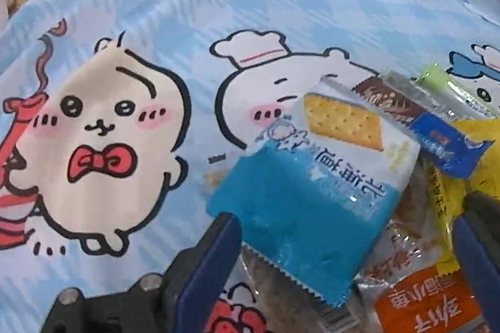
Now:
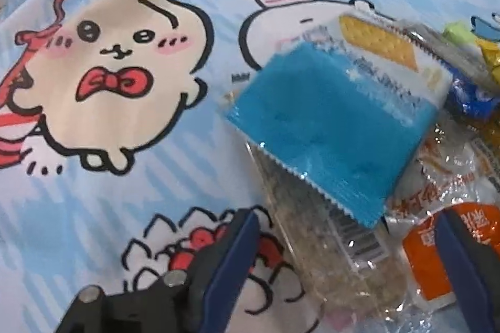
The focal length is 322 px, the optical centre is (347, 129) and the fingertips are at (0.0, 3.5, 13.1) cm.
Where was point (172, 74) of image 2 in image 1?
[154, 151]
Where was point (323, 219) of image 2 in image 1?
[298, 296]
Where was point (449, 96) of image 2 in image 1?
[418, 163]
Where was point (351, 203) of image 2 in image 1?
[320, 287]
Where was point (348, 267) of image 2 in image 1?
out of view
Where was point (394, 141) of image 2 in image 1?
[356, 232]
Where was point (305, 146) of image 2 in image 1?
[276, 237]
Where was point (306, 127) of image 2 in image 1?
[276, 222]
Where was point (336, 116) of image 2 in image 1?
[301, 212]
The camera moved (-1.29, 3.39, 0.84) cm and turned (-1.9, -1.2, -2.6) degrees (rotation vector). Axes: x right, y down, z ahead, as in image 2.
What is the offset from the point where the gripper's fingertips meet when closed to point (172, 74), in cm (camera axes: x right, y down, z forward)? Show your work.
Same point in image 1: (154, 151)
Lens distortion: too large to triangulate
Depth by eye ≈ 16.3 cm
Right of the camera ≈ -10.0 cm
Down from the camera ≈ -3.2 cm
Offset = (right, down, depth) − fingertips = (-10.0, -3.2, 16.3) − (0.0, 3.5, 13.1) = (-10.0, -6.7, 3.2) cm
Between the fingers? no
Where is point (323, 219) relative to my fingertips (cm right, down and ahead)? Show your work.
Same point in image 1: (298, 296)
Lens distortion: too large to triangulate
Depth by eye ≈ 12.8 cm
Right of the camera = (x − centre x) × depth / focal length = (323 − 347) × 12.8 / 322 = -1.0 cm
Down from the camera = (y − centre y) × depth / focal length = (219 − 129) × 12.8 / 322 = 3.6 cm
Offset = (right, down, depth) − fingertips = (-1.0, 3.6, 12.8) − (0.0, 3.5, 13.1) = (-1.0, 0.1, -0.3) cm
Between the fingers? yes
